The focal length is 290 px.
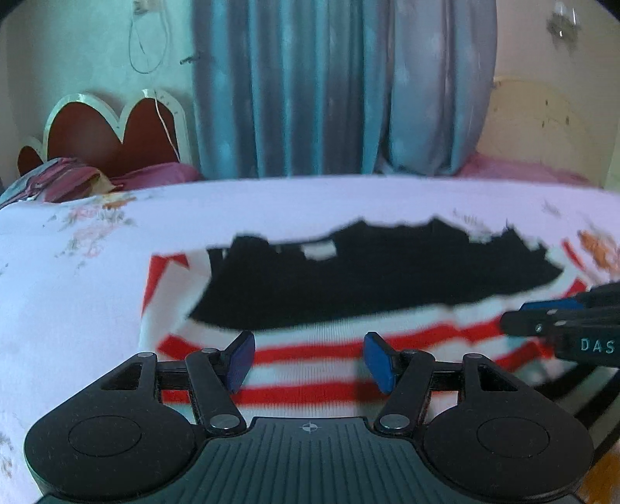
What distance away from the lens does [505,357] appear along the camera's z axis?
0.167 meters

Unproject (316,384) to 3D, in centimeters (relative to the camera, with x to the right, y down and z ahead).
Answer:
(0.5, 7.1, 16.9)

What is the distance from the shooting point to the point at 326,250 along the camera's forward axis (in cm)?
27.8

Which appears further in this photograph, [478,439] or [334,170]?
[334,170]

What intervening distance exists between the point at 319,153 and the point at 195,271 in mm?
1237

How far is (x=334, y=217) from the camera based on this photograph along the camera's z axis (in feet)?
1.093

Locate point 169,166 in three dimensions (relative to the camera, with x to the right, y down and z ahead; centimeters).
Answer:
(-72.4, -52.9, 131.7)

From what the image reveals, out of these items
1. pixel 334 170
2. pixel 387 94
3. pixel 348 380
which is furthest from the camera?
pixel 334 170

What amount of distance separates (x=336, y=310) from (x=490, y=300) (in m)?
0.135

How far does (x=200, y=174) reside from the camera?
4.538 feet

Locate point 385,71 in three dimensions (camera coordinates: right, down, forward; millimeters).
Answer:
(348, -894, 1065)

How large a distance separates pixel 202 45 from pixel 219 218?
122.5cm

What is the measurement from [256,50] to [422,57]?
2.484 ft

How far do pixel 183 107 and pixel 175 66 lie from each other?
233 millimetres

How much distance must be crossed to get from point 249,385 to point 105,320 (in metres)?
0.155

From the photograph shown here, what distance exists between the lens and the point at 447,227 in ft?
0.997

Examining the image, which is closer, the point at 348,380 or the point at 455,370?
the point at 455,370

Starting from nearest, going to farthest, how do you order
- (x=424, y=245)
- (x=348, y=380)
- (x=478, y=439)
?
(x=478, y=439), (x=348, y=380), (x=424, y=245)

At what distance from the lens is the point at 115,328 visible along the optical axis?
20.7 centimetres

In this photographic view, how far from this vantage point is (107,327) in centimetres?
20.6

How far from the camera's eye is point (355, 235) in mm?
291

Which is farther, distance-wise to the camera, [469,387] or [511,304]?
[511,304]

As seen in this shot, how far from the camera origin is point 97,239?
31.1 centimetres
